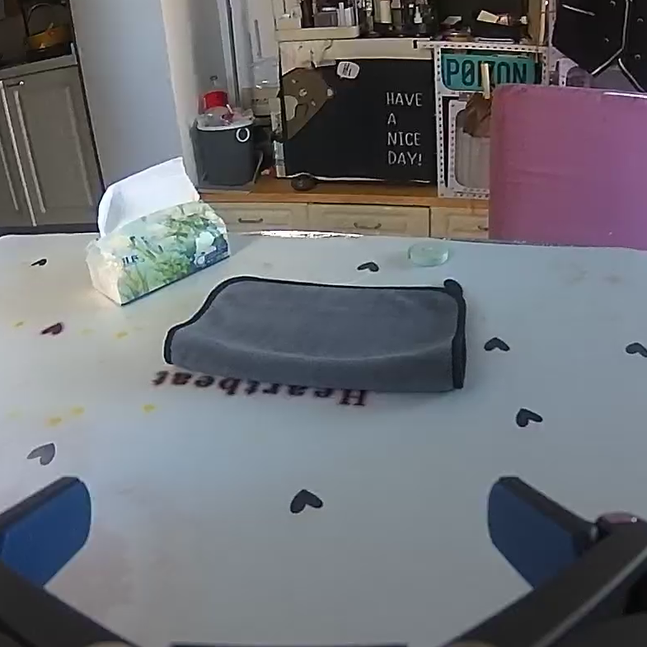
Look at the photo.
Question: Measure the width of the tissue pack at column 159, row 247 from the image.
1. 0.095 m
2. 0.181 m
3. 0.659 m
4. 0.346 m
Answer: 1

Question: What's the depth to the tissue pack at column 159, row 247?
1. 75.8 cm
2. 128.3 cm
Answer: 1

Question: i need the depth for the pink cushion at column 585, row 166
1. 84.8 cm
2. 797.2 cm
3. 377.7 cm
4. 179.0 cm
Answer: 4

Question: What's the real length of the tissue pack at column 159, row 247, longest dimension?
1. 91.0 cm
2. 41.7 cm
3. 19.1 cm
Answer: 3

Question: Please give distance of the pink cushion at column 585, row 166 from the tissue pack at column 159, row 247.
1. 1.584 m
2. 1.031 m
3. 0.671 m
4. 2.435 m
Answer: 1

